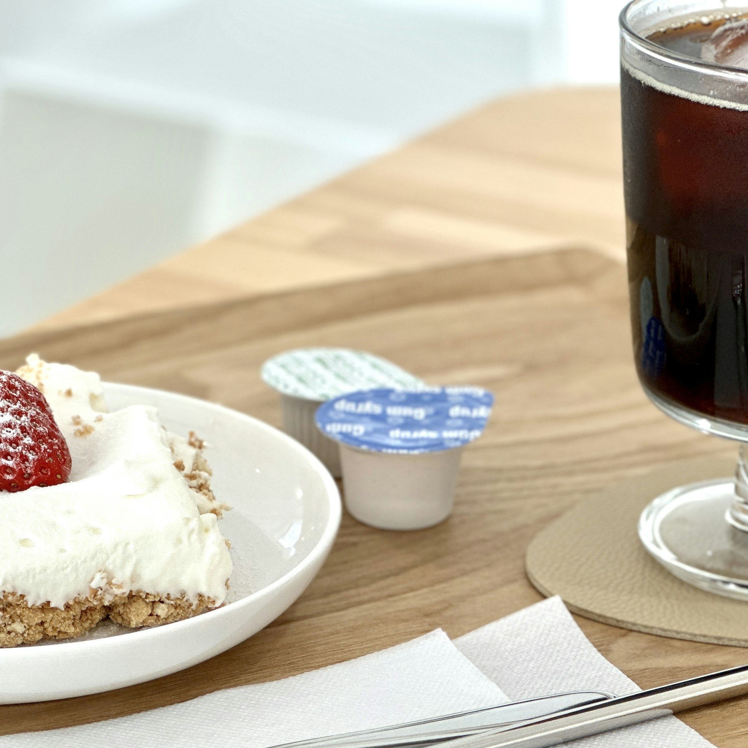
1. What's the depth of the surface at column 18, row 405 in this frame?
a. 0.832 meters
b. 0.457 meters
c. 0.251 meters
b
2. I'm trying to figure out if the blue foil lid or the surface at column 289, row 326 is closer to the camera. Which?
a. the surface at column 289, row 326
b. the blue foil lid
b
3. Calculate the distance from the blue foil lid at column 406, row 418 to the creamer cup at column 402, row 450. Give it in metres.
0.018 meters.
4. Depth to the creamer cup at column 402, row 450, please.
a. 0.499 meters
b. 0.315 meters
a
